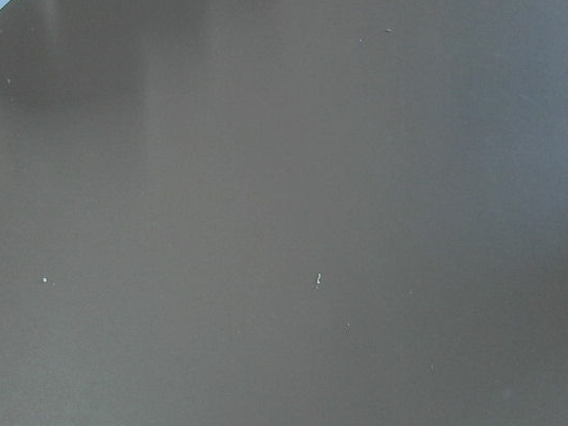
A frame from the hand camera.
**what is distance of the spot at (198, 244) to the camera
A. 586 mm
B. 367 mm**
B. 367 mm

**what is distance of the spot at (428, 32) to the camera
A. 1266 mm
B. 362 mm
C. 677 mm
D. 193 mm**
B. 362 mm

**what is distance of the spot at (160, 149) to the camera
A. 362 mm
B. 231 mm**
A. 362 mm

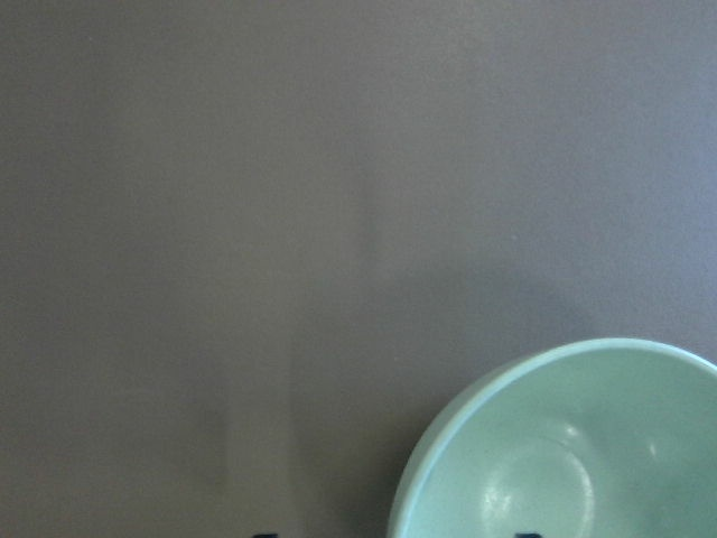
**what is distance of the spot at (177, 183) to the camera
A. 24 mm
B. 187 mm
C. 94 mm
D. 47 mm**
B. 187 mm

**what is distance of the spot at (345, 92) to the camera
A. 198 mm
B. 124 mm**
A. 198 mm

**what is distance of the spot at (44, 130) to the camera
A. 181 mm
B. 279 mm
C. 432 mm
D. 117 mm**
A. 181 mm

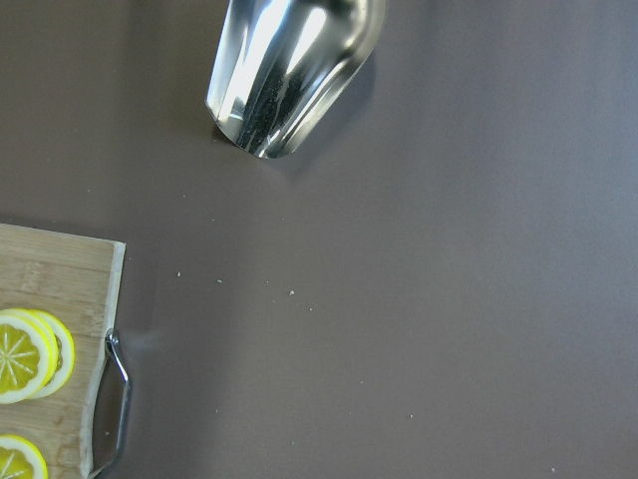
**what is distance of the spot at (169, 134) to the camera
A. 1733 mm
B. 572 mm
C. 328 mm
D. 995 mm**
C. 328 mm

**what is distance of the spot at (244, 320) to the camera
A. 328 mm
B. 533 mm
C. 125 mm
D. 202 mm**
A. 328 mm

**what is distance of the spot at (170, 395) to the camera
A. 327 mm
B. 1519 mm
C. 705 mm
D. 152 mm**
A. 327 mm

